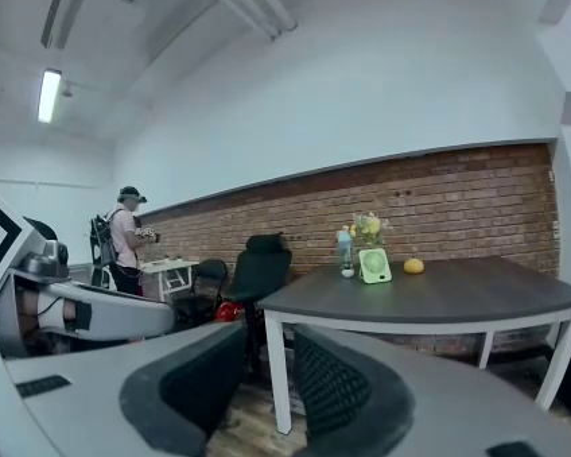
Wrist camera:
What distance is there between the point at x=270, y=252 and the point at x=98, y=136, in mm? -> 4231 millimetres.
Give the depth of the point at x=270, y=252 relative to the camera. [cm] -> 151.0 centimetres.
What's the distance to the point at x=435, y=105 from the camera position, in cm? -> 96.2 centimetres.
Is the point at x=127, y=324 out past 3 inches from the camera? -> Yes.
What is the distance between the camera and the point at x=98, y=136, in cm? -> 285.2 centimetres.
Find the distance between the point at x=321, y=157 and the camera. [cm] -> 132.4 centimetres.
